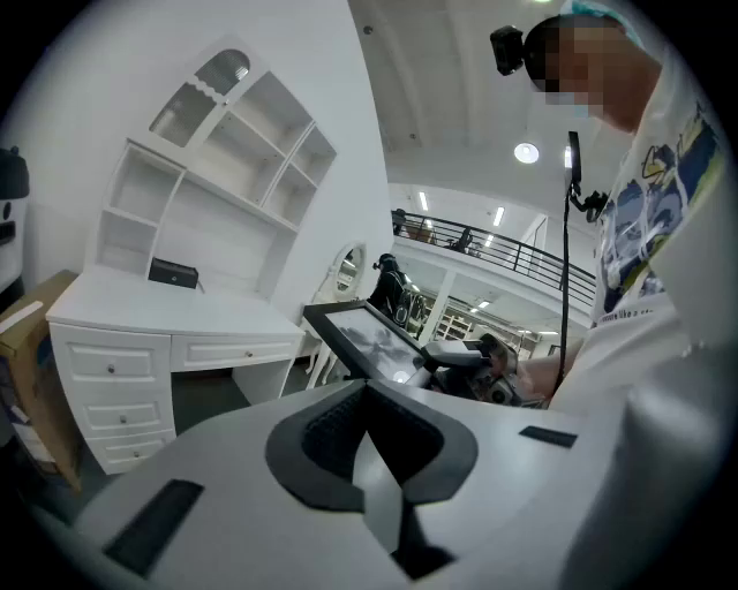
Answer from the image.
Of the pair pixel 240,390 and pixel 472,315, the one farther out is pixel 472,315.
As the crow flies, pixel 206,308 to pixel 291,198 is 34.1 inches.
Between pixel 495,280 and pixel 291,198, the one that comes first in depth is pixel 291,198.
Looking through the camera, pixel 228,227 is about 31.4 inches away.
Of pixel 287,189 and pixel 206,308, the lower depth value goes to pixel 206,308.
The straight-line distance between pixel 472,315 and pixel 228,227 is 232.9 inches.
